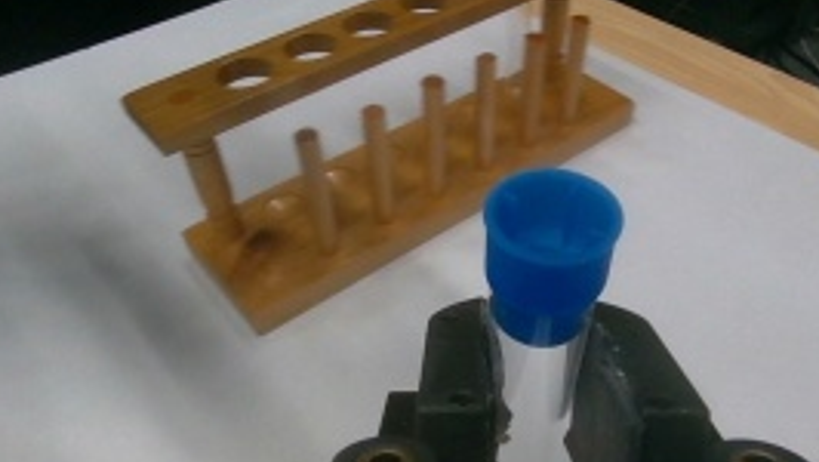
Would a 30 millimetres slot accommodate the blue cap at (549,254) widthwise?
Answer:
Yes
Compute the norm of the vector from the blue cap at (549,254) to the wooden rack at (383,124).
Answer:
~21.8 centimetres
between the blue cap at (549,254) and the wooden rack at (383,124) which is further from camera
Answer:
The wooden rack
